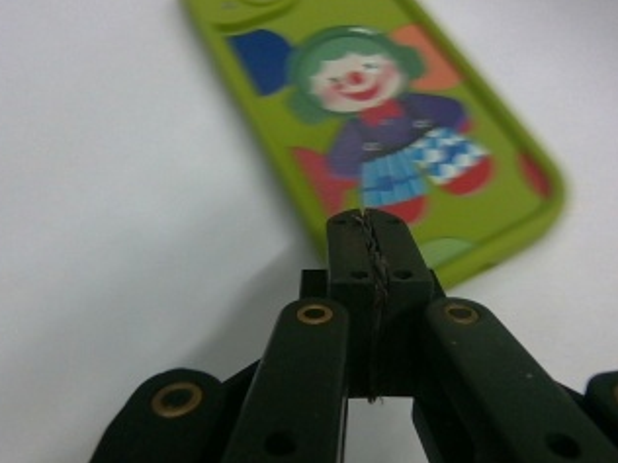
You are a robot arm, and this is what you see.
### What's the depth of the spot at (100, 383) in this frame? [inches] Use a full sentence.
The spot at (100, 383) sits 4.5 inches from the camera.

### Is distance camera to the spot at (435, 407) smaller than 6 inches? Write 1 for yes and 0 for no.
1

### Estimate the distance between the camera and the spot at (145, 34). [inches] Use a full sentence.
The depth of the spot at (145, 34) is 6.4 inches.

### Can you tell how far the spot at (175, 155) is from the camera? [inches] Use a full sentence.
The distance from the camera to the spot at (175, 155) is 5.6 inches.

